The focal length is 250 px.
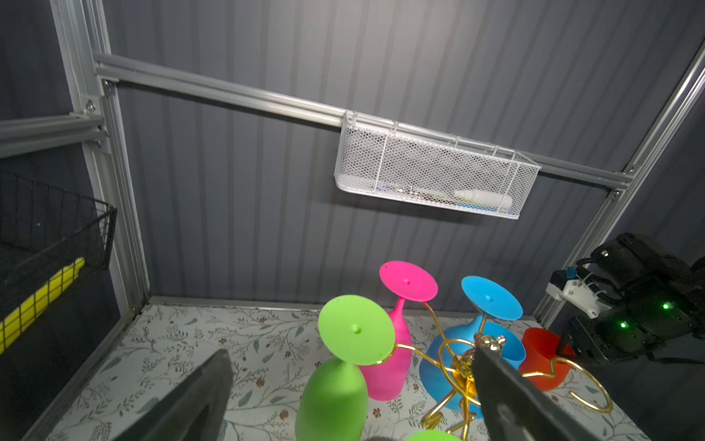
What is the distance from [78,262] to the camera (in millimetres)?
282

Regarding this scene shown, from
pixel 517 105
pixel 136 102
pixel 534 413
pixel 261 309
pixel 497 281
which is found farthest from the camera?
pixel 497 281

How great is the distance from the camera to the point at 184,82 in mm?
436

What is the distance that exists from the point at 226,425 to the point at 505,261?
30.36 inches

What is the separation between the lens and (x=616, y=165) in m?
0.650

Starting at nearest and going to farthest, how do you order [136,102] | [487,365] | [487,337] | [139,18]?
[487,365] → [487,337] → [139,18] → [136,102]

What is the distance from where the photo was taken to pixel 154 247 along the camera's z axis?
57.2 cm

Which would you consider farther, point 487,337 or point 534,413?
point 487,337

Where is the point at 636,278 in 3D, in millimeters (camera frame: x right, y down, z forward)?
(399, 76, 345)

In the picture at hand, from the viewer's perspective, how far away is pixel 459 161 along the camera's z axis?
44.3 cm

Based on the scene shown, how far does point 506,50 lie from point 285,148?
484mm

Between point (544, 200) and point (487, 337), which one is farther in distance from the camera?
point (544, 200)

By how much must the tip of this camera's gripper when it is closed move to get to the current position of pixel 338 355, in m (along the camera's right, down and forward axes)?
(-0.012, 0.056, 0.116)

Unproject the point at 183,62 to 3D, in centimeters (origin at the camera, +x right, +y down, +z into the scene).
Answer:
(-30.1, -26.3, 43.7)

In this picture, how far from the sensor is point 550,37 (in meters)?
0.495

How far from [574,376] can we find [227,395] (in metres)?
0.883

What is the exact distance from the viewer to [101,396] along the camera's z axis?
40.8 centimetres

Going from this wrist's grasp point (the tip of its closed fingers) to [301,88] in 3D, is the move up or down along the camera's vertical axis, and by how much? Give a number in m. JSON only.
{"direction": "up", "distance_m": 0.291}

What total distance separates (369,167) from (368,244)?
0.265 meters

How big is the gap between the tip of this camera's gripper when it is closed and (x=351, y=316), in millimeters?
161

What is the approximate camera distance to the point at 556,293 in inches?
18.78

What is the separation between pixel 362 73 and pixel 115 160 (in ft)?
1.633

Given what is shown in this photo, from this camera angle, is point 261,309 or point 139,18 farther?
point 261,309

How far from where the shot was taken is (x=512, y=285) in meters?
0.784

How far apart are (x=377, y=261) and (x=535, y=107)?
49.9 centimetres

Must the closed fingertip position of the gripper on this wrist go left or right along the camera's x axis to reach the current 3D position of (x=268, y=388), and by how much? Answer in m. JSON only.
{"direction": "left", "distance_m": 0.160}

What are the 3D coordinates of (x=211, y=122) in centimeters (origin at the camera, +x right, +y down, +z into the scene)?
(-27.7, -18.0, 48.2)
